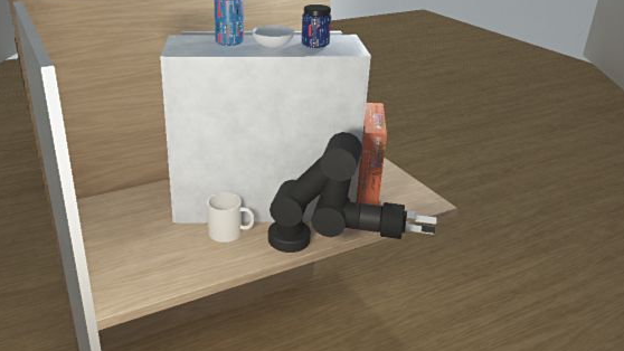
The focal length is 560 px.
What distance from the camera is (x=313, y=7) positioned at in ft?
4.51

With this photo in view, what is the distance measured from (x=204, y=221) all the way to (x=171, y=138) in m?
0.27

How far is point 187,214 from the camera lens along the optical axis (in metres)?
1.51

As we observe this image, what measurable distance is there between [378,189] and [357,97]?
0.26 m

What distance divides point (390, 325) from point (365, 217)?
3.888 ft

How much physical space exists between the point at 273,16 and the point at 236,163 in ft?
2.31

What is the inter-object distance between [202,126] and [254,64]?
20.9 centimetres

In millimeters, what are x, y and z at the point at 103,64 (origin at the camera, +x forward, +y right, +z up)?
(1687, -649, 346)

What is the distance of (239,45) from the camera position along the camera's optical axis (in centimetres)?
139.2

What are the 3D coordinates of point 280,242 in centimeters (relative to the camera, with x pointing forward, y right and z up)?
(142.5, -8.1, -16.8)

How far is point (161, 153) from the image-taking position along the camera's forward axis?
193.7cm

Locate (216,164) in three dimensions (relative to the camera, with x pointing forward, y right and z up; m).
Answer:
(1.448, -0.249, 0.028)

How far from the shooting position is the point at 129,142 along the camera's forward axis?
6.080 feet

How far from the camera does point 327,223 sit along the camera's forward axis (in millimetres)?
1371

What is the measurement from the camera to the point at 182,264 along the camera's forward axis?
1.38 m

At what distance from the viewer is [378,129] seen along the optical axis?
145.6 cm

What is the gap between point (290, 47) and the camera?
1.39 metres
